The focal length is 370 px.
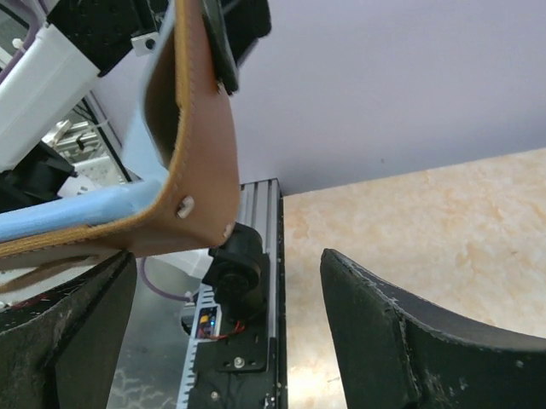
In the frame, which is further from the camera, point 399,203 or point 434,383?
point 399,203

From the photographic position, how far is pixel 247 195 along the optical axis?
76.0cm

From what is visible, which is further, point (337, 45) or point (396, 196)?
point (396, 196)

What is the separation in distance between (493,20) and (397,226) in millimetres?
339

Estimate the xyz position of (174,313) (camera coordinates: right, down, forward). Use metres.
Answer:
(-0.157, 0.174, 0.573)

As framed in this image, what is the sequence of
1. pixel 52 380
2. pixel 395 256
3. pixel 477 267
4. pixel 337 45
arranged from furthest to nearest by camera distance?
1. pixel 337 45
2. pixel 395 256
3. pixel 477 267
4. pixel 52 380

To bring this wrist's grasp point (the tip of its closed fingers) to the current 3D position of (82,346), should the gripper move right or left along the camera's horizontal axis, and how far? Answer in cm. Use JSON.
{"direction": "left", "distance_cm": 3.1}

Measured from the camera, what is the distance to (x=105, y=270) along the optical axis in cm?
11.2

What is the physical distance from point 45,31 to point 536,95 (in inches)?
28.71

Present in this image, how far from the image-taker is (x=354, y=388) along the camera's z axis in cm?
11.2

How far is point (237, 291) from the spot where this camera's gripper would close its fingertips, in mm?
330

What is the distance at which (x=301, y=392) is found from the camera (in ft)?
1.47

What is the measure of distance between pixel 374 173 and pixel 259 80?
30.1 centimetres

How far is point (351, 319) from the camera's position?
115 mm

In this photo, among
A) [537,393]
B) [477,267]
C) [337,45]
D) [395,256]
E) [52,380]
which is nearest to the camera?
[537,393]

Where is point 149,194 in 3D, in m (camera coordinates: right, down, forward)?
(-0.032, -0.003, 0.094)

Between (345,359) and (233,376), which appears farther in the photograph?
(233,376)

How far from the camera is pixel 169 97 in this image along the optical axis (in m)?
0.10

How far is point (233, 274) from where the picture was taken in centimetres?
44.5

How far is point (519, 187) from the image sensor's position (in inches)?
24.02

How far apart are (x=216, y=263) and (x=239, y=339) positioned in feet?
0.45

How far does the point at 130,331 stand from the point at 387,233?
0.44 metres

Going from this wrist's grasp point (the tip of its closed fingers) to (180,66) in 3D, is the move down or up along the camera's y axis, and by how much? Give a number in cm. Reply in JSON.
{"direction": "up", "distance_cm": 5.7}

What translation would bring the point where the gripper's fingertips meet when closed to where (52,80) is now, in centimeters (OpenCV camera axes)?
(-17.1, -12.8, 15.1)

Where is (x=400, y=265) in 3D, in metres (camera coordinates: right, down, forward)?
(0.184, 0.089, 0.553)

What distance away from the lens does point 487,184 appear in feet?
2.07

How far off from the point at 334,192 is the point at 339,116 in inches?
5.50
